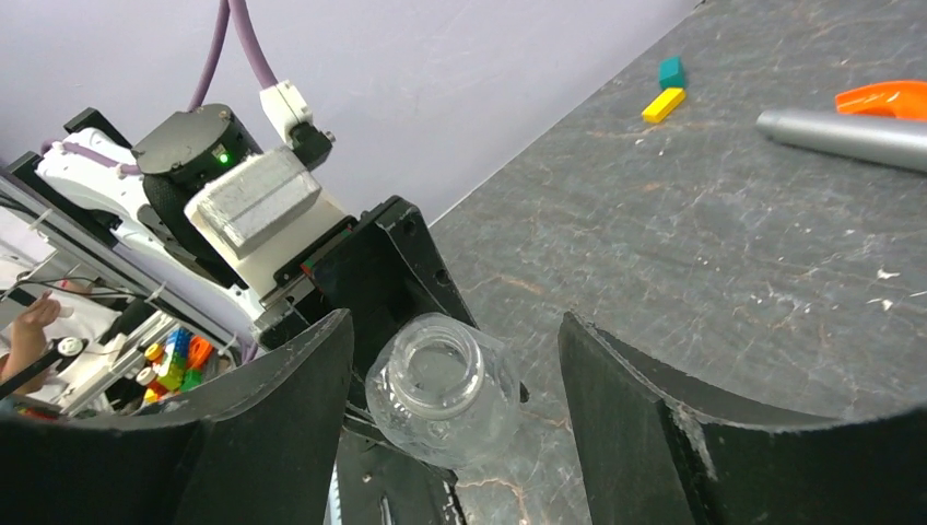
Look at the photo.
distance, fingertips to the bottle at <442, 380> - 1 in.
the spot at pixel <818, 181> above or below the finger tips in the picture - Above.
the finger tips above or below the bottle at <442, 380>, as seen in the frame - Above.
